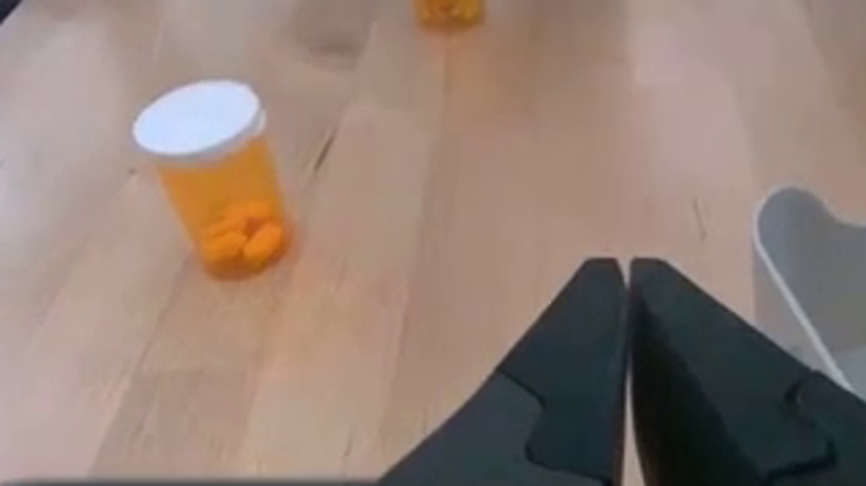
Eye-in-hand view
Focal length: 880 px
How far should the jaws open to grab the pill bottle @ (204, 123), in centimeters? 3.9 cm
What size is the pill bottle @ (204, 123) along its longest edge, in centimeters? 7.5 cm
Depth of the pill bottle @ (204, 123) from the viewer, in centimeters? 31.9 cm
